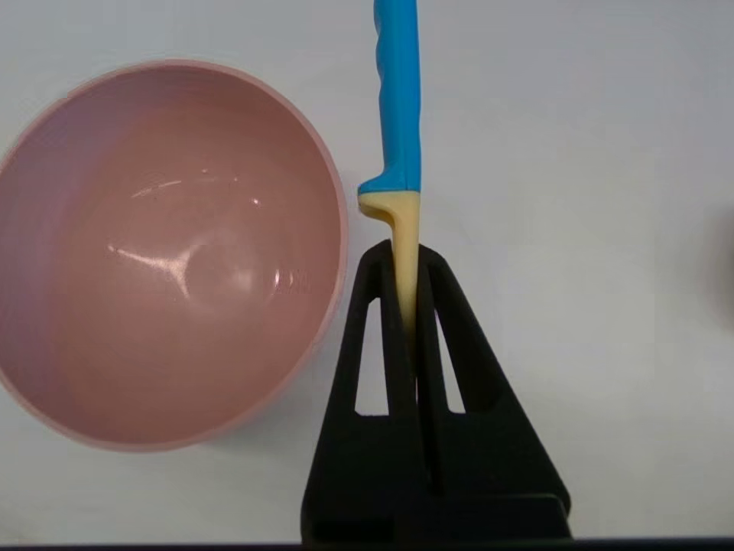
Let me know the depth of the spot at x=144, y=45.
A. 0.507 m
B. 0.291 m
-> B. 0.291 m
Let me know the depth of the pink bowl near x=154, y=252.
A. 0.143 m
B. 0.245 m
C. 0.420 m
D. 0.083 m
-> B. 0.245 m
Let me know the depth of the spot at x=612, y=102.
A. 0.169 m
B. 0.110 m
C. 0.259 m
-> C. 0.259 m
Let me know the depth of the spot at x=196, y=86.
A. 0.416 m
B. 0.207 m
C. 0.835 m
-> B. 0.207 m
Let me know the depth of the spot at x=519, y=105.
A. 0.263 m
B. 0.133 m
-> A. 0.263 m
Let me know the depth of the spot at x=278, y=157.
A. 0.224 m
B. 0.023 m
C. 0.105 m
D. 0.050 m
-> A. 0.224 m
